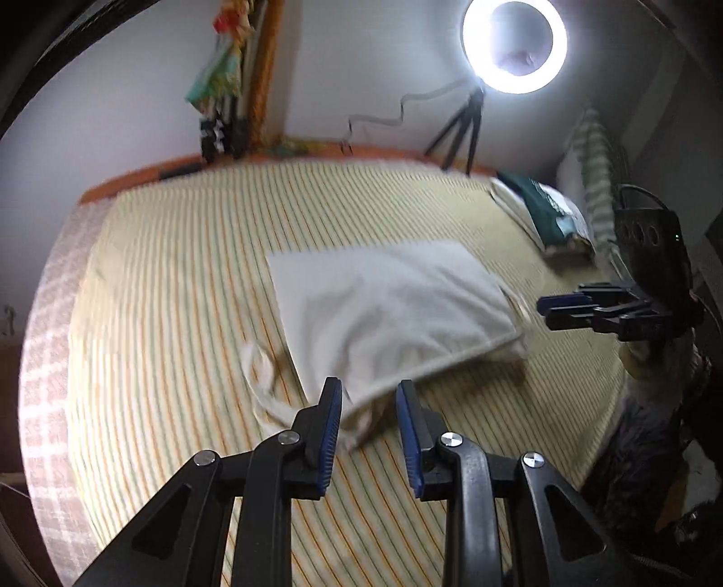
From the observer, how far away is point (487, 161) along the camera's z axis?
26.16 inches

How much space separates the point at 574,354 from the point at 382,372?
1.016ft

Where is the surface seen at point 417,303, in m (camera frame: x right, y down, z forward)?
(0.050, -0.006, 0.261)

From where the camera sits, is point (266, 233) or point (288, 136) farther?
point (288, 136)

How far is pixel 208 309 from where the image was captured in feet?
0.746

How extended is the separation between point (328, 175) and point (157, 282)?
0.966 ft

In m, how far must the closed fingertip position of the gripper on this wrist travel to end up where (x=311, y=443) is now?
0.058

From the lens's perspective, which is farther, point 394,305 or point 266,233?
point 266,233

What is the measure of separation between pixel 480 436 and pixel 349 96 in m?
0.566

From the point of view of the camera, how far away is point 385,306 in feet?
0.824

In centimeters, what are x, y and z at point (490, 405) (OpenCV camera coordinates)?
(12.4, 9.5, 24.2)

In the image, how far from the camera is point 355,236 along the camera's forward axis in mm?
324

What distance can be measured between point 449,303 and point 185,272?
10.77 inches

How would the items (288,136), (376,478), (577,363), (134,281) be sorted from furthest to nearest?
(288,136) → (577,363) → (134,281) → (376,478)

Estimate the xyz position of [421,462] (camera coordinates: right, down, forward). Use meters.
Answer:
(0.016, 0.044, 0.070)

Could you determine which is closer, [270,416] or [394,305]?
[270,416]

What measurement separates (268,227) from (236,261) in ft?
0.208

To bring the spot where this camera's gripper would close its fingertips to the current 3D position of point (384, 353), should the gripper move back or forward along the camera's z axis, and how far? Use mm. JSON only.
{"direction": "forward", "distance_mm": 98}

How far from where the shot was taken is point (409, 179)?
0.455 m

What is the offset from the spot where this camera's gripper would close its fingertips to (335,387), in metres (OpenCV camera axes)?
(-0.012, -0.004, -0.025)

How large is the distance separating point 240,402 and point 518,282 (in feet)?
1.270

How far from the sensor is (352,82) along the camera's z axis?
0.382 metres

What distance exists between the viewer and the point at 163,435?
158 mm

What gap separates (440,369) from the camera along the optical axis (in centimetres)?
23.2

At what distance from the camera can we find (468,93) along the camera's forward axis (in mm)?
450

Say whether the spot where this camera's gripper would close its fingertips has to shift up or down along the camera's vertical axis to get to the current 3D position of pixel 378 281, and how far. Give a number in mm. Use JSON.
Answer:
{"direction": "up", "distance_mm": 61}

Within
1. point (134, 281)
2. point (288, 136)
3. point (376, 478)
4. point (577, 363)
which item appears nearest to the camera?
point (376, 478)
